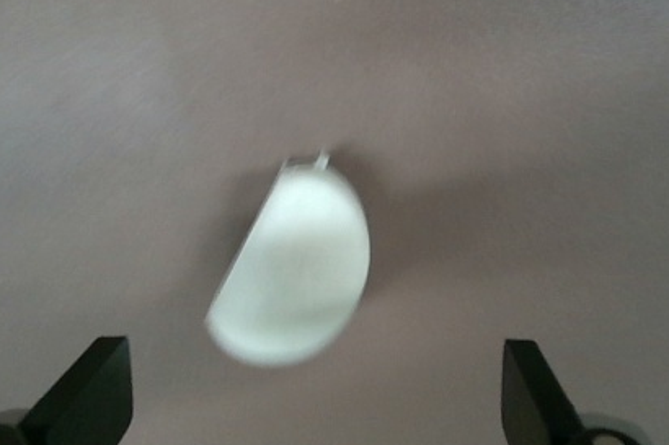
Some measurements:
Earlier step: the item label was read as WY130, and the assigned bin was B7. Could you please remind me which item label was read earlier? The label was WY130.
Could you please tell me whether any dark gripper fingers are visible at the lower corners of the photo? Yes, a dark gripper finger is visible at each lower corner.
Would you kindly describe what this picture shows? A slightly blurry, pale whitish-green object with one straight side and one curved side is on a plain greyish-brown surface, with two dark gripper fingers at the lower edges of the view.
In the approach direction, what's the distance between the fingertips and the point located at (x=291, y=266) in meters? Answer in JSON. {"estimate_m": 0.029}
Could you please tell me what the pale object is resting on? The pale object is on a plain greyish-brown surface.
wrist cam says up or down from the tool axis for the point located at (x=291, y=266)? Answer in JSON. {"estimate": "up"}
